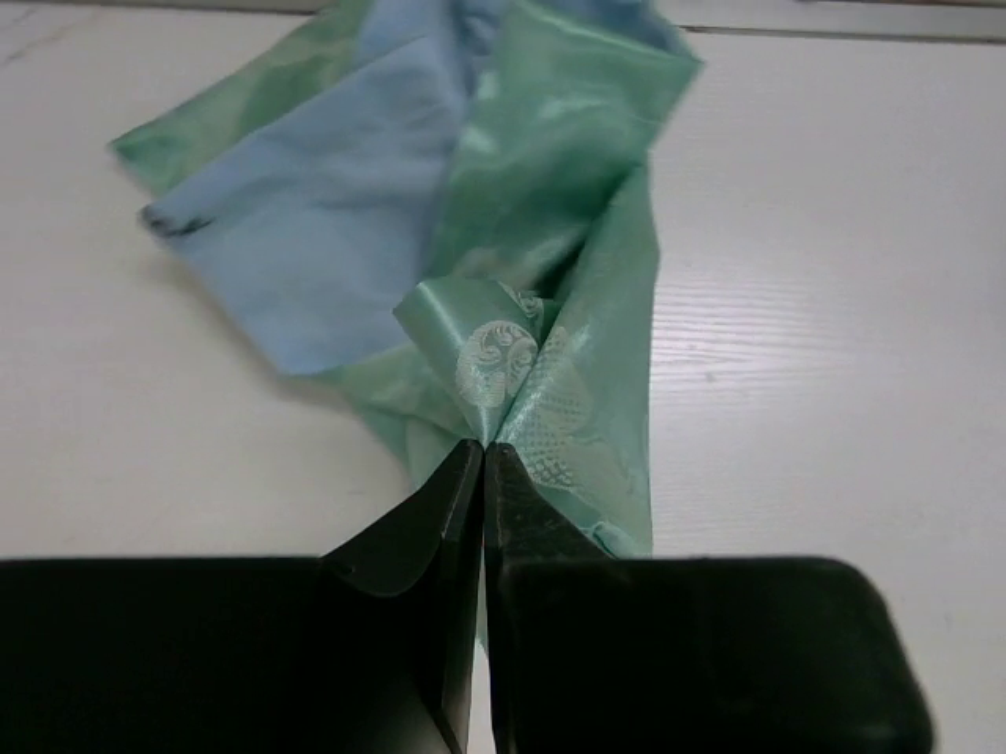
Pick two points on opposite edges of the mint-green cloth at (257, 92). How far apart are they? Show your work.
Physical size ≈ 14.9 cm
Opposite edges: (130, 172), (357, 30)
Apparent size = √((357 − 130)² + (172 − 30)²) = 268 px
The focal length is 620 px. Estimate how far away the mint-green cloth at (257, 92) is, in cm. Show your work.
Distance = focal length × physical size ÷ apparent size = 620 × 14.9 ÷ 268 = 34.5 cm
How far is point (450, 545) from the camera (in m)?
0.086
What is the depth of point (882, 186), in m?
0.363
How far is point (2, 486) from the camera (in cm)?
31.9
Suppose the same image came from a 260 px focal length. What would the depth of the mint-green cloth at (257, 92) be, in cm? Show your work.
Distance = focal length × physical size ÷ apparent size = 260 × 14.9 ÷ 268 = 14.5 cm
